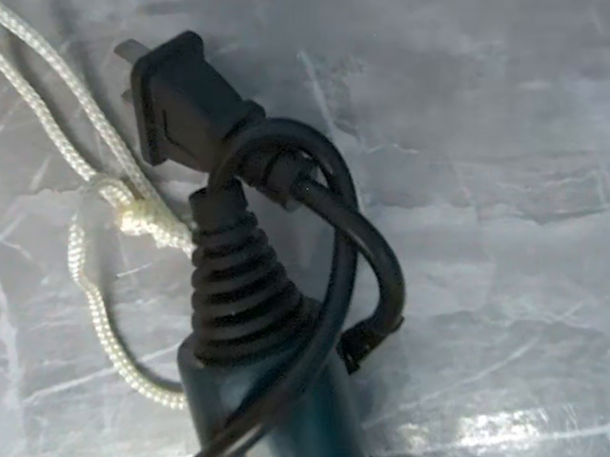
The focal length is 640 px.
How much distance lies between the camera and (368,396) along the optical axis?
172mm

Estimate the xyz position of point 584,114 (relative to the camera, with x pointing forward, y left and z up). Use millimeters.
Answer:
(155, -64, 26)

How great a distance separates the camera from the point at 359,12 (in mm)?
148

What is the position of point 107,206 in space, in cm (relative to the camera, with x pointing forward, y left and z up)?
(15.9, 5.1, 0.6)

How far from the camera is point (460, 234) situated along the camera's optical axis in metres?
0.162

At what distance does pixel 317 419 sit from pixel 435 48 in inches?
3.22

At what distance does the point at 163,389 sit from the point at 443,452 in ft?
0.239

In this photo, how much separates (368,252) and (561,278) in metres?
0.063

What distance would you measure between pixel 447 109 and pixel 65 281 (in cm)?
10.4

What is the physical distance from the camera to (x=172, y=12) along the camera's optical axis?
5.80 inches

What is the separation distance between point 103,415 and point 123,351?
0.018 m

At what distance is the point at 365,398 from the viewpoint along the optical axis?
0.564ft

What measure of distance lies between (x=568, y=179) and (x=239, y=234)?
8.3 cm

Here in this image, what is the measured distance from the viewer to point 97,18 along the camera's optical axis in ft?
0.483

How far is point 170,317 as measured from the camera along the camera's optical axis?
0.166 meters

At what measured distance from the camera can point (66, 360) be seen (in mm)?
169

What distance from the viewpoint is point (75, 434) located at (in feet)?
0.571

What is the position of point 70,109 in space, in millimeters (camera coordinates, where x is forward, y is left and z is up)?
(153, 59, 28)
